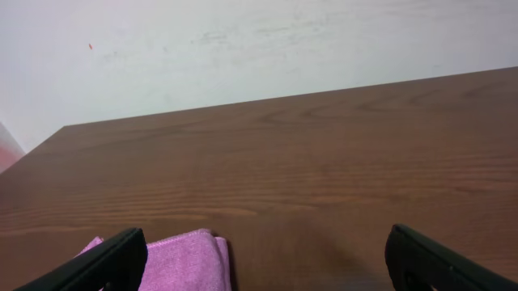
<question>Compute the up-down displacement of the purple cloth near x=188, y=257 from the gripper's pointing axis in the end effector's frame. Report lengths in mm. Leave out the unit. Count up as positive.</question>
<answer>-130</answer>
<question>to reach the purple cloth do the jaws go right?</question>
<answer>no</answer>
<question>Quick check: fingertips to the purple cloth, along the approach axis, how far? Report lengths in mm. Leave out the unit.</question>
<answer>104</answer>
